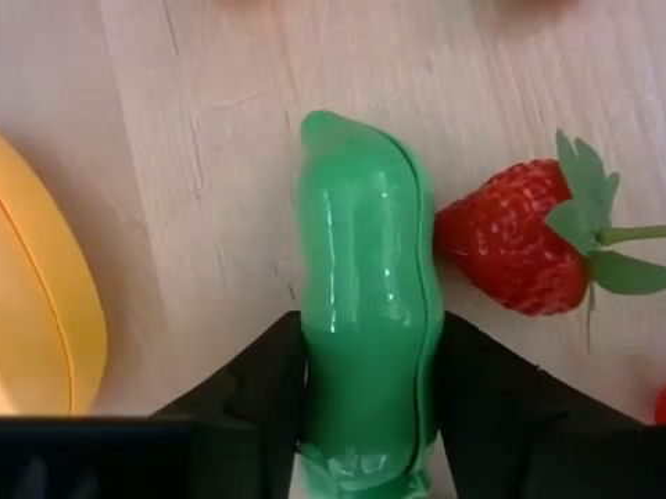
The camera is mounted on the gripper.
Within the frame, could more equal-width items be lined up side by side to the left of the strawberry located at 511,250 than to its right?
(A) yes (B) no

(A) yes

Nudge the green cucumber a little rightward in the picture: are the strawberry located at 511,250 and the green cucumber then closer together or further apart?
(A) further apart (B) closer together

(B) closer together

